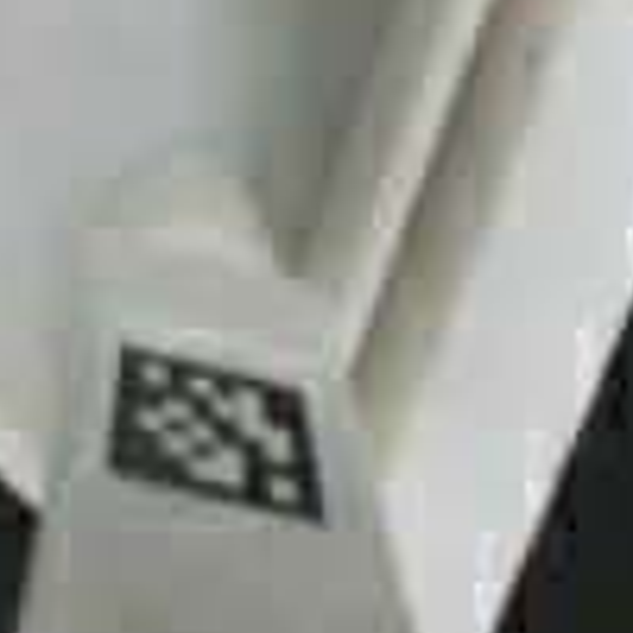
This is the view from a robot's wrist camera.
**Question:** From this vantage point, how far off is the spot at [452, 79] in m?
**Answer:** 0.135

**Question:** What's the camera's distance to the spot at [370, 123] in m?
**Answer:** 0.152

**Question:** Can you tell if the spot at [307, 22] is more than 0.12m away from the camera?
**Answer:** yes

